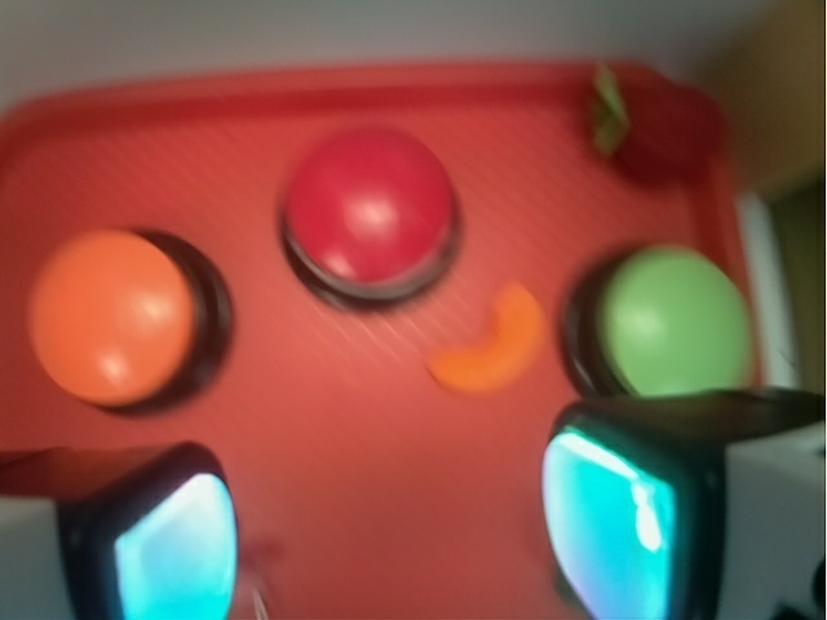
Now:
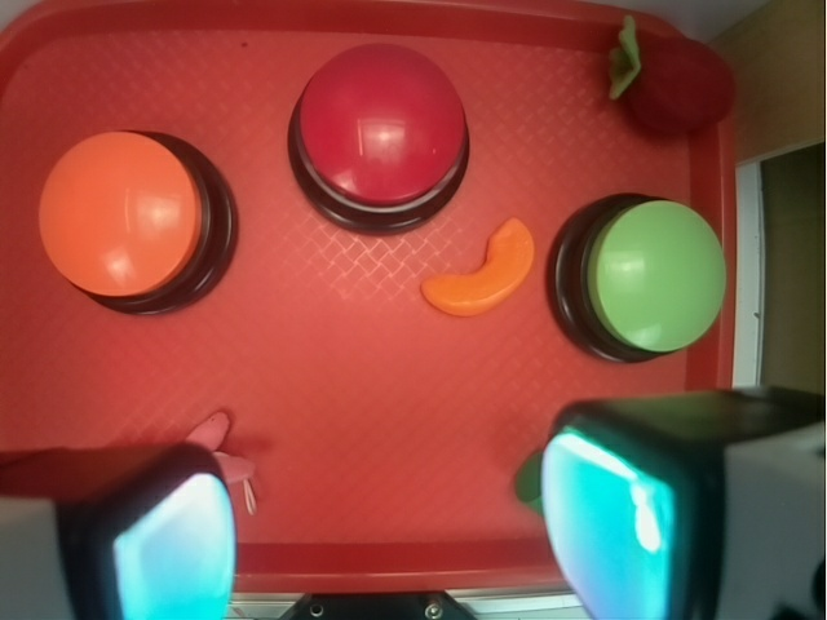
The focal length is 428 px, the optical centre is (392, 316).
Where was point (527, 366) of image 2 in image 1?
hidden
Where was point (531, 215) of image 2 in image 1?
[534, 277]
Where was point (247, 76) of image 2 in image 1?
[235, 167]
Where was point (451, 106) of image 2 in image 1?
[439, 180]
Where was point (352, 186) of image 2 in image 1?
[344, 269]
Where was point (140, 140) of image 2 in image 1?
[128, 237]
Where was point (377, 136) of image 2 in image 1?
[366, 216]
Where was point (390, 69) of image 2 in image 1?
[375, 150]
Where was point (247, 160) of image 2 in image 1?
[239, 249]
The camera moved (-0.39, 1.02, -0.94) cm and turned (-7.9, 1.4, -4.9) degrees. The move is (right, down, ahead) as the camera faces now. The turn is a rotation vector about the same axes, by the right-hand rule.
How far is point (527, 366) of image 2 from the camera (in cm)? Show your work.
In image 1: hidden, so can't triangulate
Depth by eye ~ 22.3 cm
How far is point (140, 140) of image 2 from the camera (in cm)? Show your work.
In image 1: (128, 237)
Lens distortion: too large to triangulate
Depth by eye ~ 17.5 cm
